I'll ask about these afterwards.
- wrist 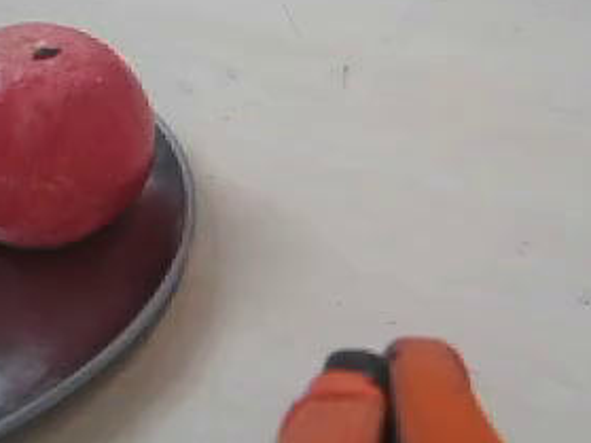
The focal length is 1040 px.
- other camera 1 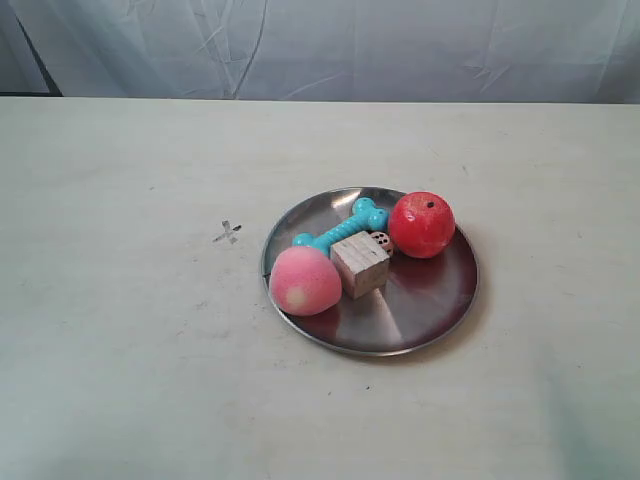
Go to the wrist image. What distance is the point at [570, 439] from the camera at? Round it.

Approximately 14 inches.

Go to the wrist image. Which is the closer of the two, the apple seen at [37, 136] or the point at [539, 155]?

The apple seen at [37, 136], it seems.

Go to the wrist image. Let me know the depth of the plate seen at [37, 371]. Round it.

The plate seen at [37, 371] sits about 14 inches away.

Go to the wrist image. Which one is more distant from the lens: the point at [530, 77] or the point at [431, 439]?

It would be the point at [530, 77].

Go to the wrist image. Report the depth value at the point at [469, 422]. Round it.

I'd estimate 4 inches.

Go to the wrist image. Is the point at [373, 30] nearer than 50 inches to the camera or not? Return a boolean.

True

